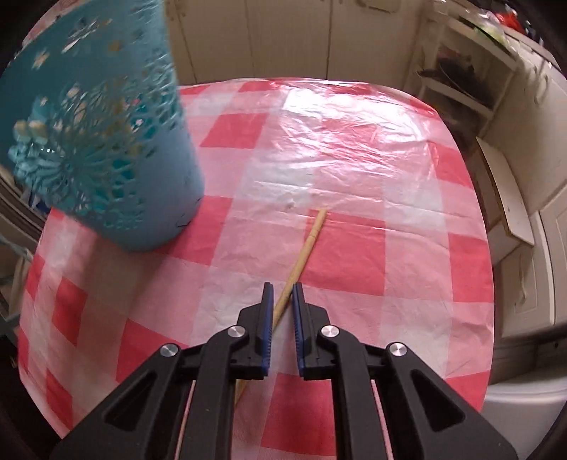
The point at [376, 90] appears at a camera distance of 21.1 centimeters.
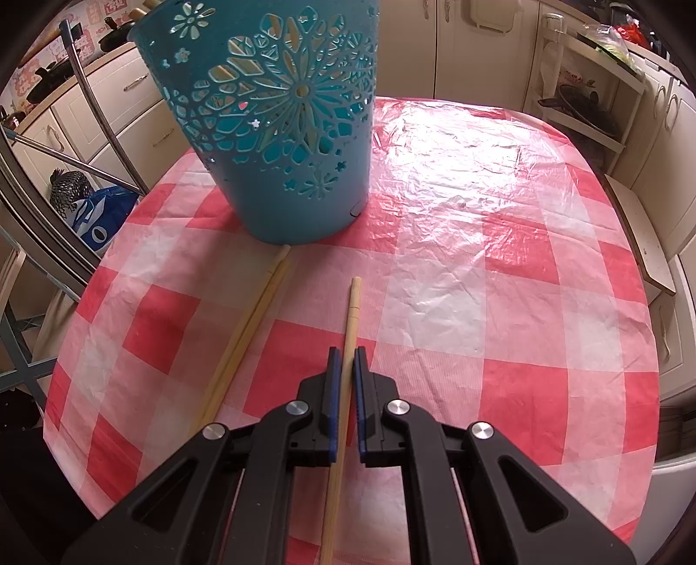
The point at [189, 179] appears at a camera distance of 22.0 centimeters.
